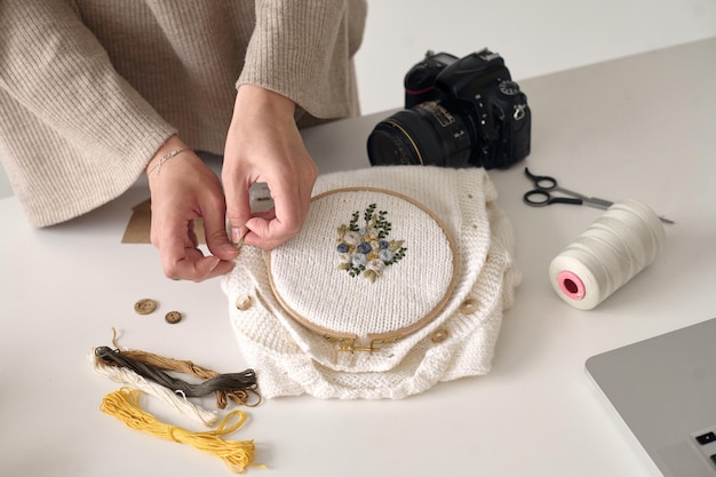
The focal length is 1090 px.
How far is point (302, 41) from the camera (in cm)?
105.0
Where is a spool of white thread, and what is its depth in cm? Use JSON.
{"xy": [607, 254], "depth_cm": 97.8}
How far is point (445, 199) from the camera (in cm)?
104.9
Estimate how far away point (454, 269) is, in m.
0.984
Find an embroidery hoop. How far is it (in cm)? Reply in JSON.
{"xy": [383, 335], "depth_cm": 94.6}
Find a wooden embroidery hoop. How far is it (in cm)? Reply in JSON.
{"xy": [374, 338], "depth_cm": 94.5}
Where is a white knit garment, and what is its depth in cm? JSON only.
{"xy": [382, 294], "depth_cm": 96.1}
